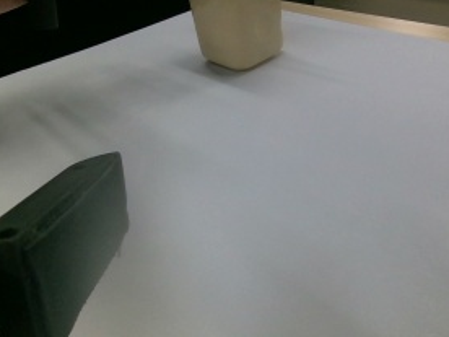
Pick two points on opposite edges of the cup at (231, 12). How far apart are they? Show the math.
Physical span ≈ 9.8 cm
Endpoints: (195, 20), (281, 2)
Span in pixels = √((281 − 195)² + (20 − 2)²) = 88 px
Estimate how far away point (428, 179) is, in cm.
23.8
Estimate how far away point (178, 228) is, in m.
0.231
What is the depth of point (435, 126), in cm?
28.4
